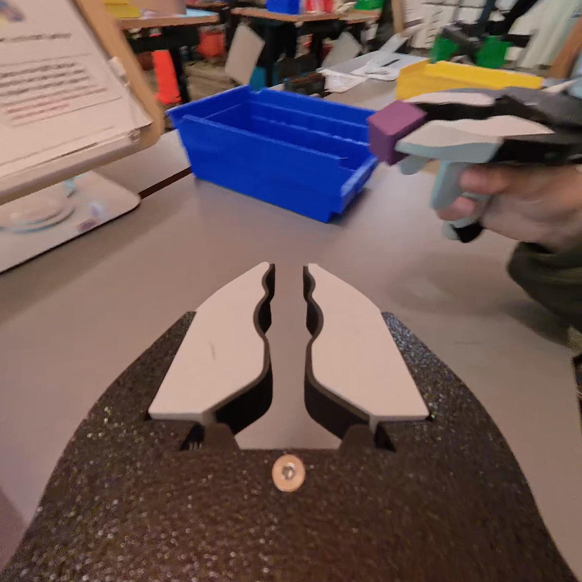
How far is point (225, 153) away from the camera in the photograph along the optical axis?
1.305 ft

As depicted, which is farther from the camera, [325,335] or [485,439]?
[325,335]

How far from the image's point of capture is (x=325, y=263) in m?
0.347

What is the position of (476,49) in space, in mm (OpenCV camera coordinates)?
(547, -714, 785)

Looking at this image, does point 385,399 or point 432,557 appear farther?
point 385,399

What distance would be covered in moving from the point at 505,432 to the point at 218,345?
0.866ft

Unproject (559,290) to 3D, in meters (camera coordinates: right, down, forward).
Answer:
(0.241, -0.002, 0.242)

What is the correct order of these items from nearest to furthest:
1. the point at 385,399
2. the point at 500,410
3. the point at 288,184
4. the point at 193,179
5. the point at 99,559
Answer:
the point at 99,559, the point at 385,399, the point at 500,410, the point at 288,184, the point at 193,179

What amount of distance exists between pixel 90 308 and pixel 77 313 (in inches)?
0.45

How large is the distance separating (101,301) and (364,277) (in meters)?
0.301

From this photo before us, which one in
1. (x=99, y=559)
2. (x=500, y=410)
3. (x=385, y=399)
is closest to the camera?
(x=99, y=559)

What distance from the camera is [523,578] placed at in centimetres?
3.9

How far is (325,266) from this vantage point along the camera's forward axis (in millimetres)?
343

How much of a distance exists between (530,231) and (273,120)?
484mm

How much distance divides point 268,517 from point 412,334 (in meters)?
0.063

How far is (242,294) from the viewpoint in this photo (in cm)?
10.3

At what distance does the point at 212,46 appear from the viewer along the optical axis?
14.452 ft

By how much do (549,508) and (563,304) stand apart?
0.166m

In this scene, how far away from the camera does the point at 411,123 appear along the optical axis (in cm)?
16.6

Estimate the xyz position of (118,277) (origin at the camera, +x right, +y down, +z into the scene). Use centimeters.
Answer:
(-20.2, -1.6, 31.3)

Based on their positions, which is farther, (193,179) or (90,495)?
(193,179)

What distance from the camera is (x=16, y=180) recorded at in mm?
245

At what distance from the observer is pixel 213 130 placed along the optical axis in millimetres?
377
